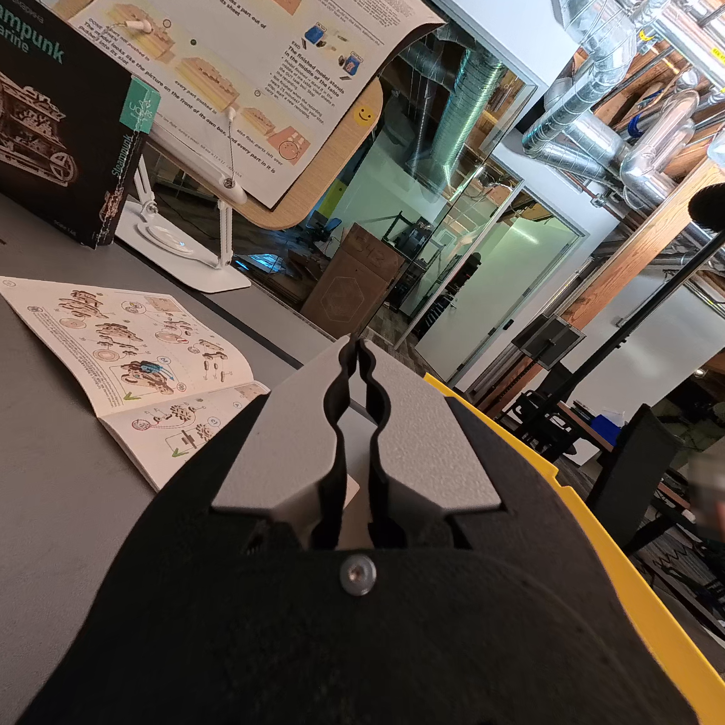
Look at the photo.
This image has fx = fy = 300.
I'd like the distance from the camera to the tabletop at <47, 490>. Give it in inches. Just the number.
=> 5.8
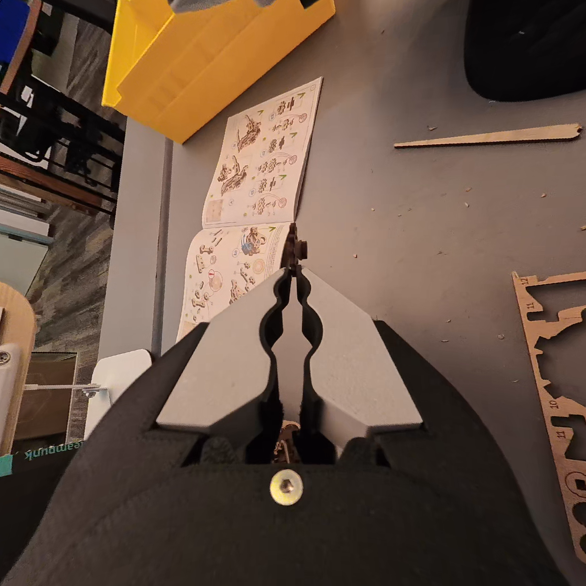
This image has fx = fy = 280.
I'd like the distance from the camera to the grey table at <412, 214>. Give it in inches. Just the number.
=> 7.9
